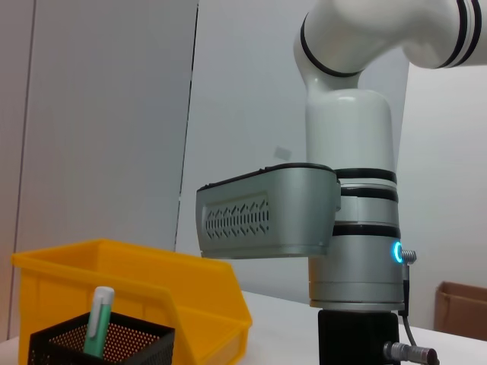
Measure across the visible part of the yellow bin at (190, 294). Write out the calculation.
Real size ≈ 23.3 cm
Edge pixels: (20, 302), (244, 302)
Size in pixels = 244 - 20 = 224 px
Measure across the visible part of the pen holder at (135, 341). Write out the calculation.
Real size ≈ 9.6 cm
Edge pixels: (30, 338), (173, 338)
Size in pixels = 173 - 30 = 143 px
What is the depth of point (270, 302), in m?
0.801
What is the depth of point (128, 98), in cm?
73.1
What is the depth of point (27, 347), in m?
0.475
